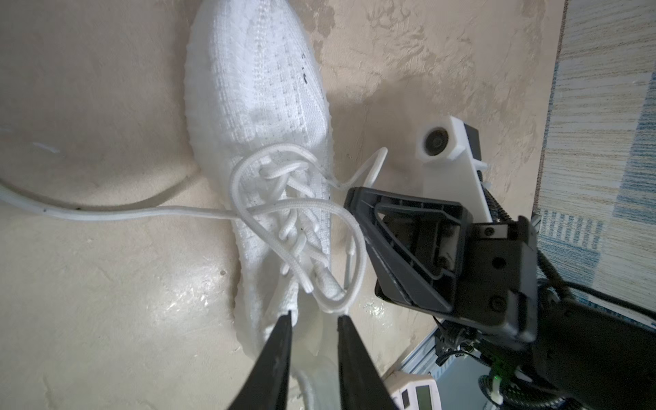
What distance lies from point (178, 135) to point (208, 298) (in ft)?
0.359

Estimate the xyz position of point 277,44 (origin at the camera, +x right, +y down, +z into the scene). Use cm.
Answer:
(-2.1, -8.1, 12.9)

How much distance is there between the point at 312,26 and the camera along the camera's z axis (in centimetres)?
16.5

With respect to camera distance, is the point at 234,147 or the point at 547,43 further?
the point at 547,43

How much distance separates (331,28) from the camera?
0.173m

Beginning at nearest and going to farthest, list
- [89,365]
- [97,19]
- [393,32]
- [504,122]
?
[97,19] < [89,365] < [393,32] < [504,122]

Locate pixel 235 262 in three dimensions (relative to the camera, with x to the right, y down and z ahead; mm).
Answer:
(-60, 45, 174)

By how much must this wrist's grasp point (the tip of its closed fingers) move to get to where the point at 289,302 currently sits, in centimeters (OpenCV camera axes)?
(-1.3, 0.2, 3.1)

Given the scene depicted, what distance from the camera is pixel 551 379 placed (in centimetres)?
14.6

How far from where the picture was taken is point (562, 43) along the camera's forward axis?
425 mm

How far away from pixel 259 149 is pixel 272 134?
0.70 inches

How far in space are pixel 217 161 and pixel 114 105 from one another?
58mm

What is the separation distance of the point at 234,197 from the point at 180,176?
0.052 metres

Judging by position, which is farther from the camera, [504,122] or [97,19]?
[504,122]

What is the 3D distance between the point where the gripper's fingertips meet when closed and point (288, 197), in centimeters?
6.4

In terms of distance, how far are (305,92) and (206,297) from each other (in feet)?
0.496

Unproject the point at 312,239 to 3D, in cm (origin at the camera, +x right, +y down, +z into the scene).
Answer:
(-0.1, 2.3, 13.5)

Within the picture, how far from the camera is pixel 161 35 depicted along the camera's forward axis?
0.124 meters

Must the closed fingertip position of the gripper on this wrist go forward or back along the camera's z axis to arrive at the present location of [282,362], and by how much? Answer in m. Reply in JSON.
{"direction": "back", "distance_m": 0.022}

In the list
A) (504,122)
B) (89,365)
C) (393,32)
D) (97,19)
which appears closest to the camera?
(97,19)

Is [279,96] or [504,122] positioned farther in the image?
[504,122]

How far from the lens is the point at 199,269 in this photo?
161mm

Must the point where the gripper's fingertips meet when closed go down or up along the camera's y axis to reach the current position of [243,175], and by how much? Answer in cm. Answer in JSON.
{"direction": "up", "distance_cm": 6.2}

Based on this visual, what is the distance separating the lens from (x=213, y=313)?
0.570 ft

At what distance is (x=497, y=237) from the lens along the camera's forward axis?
0.474ft

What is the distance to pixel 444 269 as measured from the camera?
0.134 meters
